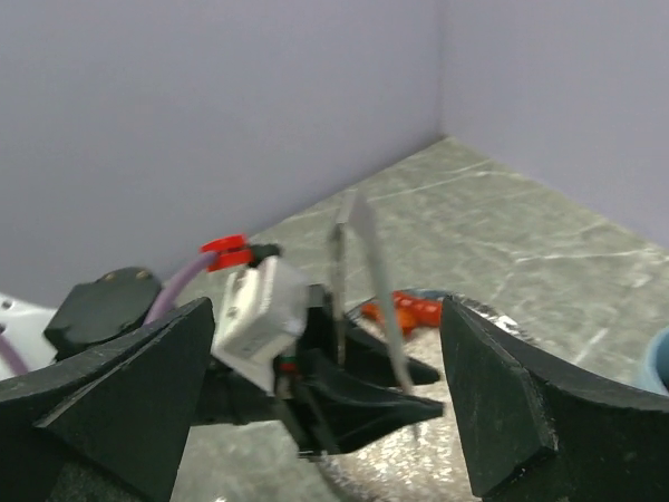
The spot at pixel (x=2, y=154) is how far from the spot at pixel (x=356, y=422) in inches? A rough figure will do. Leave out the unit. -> 21
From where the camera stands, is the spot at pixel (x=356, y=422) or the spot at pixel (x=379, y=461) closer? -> spot at pixel (x=356, y=422)
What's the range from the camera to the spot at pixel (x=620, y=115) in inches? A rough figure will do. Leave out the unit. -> 22
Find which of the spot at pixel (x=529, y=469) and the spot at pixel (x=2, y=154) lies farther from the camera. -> spot at pixel (x=2, y=154)
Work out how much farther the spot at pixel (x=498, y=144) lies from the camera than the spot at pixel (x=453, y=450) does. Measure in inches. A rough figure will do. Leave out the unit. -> 13
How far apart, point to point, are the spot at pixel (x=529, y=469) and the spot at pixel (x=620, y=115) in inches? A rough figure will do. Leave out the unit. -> 25
